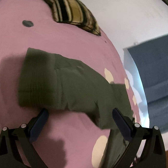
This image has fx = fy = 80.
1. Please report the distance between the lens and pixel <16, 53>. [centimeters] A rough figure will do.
Approx. 9 centimeters.
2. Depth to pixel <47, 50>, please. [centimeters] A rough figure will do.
Approx. 14 centimeters.
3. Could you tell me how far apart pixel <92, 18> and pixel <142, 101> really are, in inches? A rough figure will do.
Approx. 43 inches.
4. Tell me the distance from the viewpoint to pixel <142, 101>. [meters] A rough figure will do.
Approx. 0.86 meters.
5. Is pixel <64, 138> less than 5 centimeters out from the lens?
No.
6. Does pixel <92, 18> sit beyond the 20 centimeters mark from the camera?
Yes.
